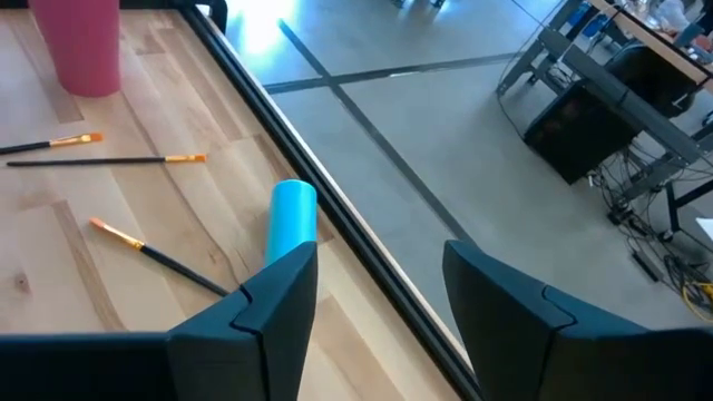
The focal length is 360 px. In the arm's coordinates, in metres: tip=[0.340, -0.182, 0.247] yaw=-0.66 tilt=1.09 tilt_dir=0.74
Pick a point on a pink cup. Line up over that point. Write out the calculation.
Pink cup: at (78, 22)
Spot straight below the gripper: below the picture
Error right in the picture ≈ -0.243 m
Error up in the picture ≈ 0.292 m
Picture right, in the arm's axes = (cos(yaw), sin(yaw)) = (cos(-0.66), sin(-0.66)) = (0.790, -0.613)
Picture up, in the arm's axes = (-sin(yaw), cos(yaw)) = (0.613, 0.790)
Move = error right × picture right + error up × picture up = -0.243 × (0.790, -0.613) + 0.292 × (0.613, 0.790) = (-0.013, 0.380) m
Goal = tip + move = (0.340, -0.182) + (-0.013, 0.380) = (0.327, 0.198) m
Length of the move = √((-0.013)² + 0.380²) = 0.380 m
Lined up already (within 0.02 m)? 0.380 ≥ 0.02, so no
